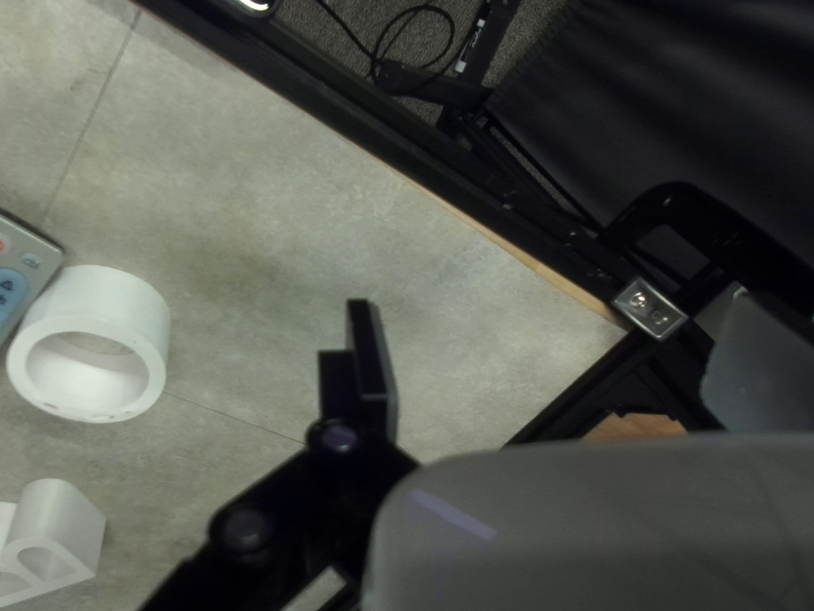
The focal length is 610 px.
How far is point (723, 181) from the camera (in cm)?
67.7
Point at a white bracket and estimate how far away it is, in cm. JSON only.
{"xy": [33, 539], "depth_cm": 32.5}
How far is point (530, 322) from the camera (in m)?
0.33
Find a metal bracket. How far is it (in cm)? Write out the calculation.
Position in the image: (640, 302)
Opposite edges: (624, 289), (675, 331)
Size in pixels = √((675 − 624)² + (331 − 289)²) = 66 px
Actual size ≈ 3.4 cm
Distance = focal length × actual size ÷ size in pixels = 610 × 3.4 ÷ 66 = 31.4 cm
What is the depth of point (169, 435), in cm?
34.6
